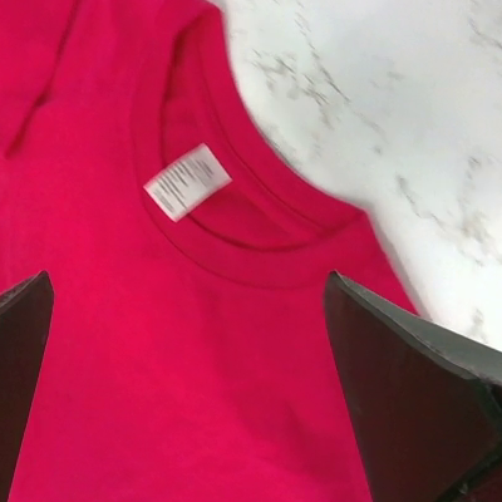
Distance (the label at pixel (188, 182), the shirt at pixel (171, 395)):
13.1 cm
the label width (real):
2.8 cm
